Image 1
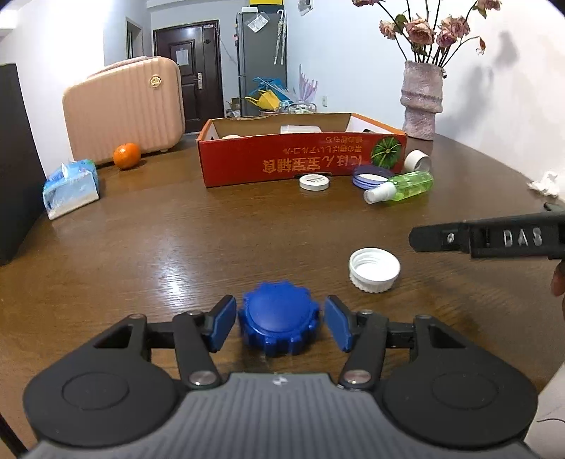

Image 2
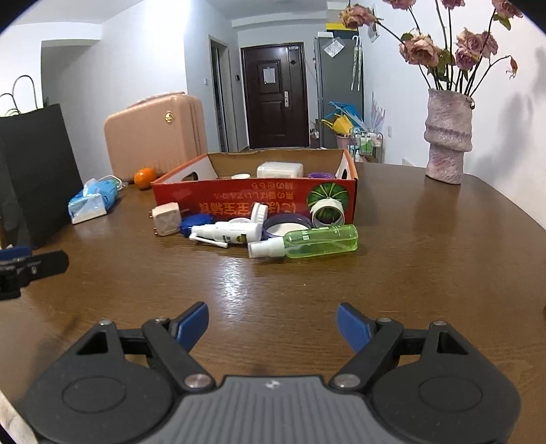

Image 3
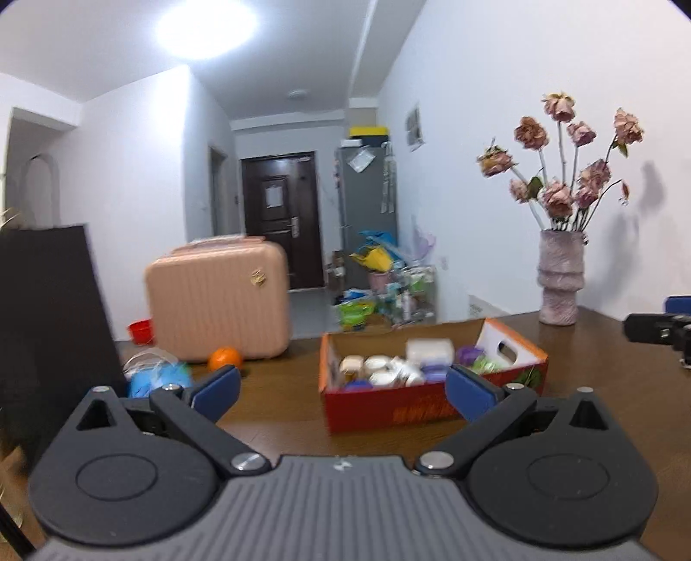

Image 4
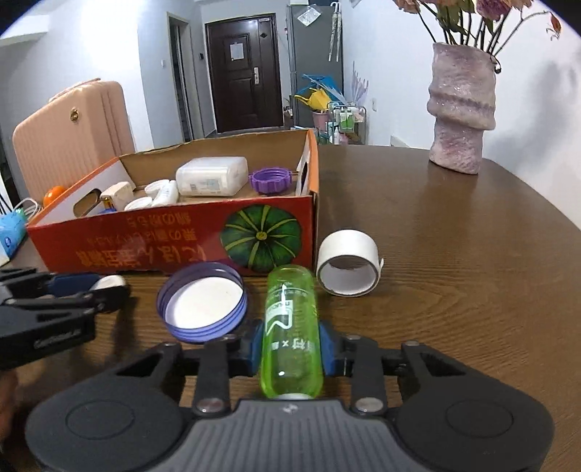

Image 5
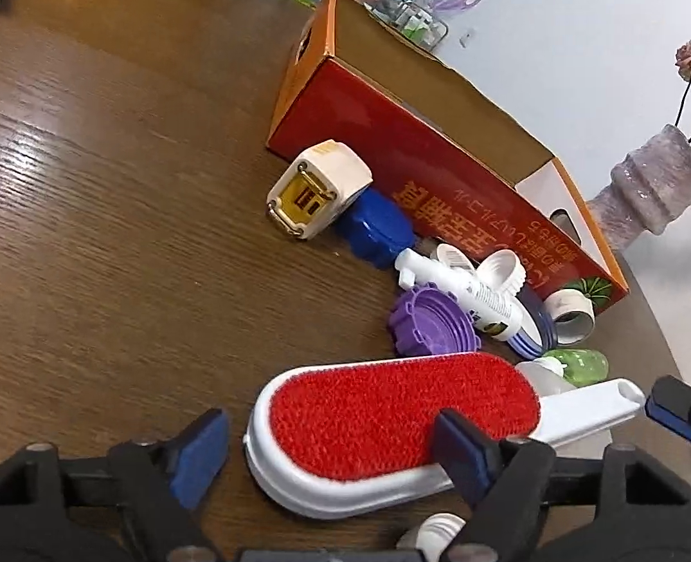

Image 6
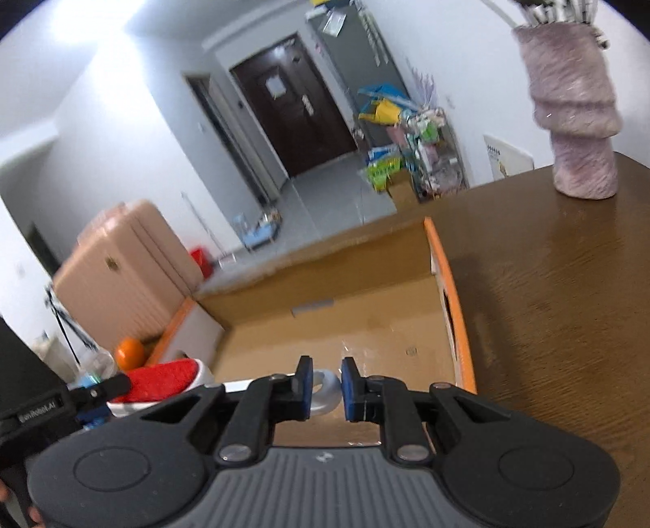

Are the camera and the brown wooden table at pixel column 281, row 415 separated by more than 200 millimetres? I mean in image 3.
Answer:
yes
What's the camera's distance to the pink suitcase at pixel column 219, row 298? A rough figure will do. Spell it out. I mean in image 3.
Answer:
five hundred eighty-eight millimetres
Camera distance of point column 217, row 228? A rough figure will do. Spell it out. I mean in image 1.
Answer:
two hundred seventy-one millimetres
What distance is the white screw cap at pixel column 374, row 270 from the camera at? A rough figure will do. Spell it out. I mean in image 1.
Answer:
one hundred ninety-nine millimetres
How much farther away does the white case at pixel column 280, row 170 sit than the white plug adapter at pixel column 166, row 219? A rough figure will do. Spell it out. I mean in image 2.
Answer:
one hundred twenty-nine millimetres
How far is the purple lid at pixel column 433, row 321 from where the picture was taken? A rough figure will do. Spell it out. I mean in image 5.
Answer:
two hundred forty-four millimetres
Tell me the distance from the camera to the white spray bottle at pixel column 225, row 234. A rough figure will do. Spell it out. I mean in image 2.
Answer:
three hundred fourteen millimetres
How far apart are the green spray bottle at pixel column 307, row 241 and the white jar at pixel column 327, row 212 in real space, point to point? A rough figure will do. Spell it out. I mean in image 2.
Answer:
seventy-two millimetres
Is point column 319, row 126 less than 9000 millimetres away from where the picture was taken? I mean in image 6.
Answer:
yes
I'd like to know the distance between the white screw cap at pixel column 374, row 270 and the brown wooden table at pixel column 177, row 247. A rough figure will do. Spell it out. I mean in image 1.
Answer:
one hundred eighty-two millimetres
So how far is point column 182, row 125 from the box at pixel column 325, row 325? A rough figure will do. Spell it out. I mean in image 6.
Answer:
two thousand eight hundred nine millimetres
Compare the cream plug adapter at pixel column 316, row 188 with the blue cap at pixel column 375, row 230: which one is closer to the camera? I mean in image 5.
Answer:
the cream plug adapter
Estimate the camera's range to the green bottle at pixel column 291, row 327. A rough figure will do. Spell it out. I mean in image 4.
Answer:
one hundred twenty-four millimetres
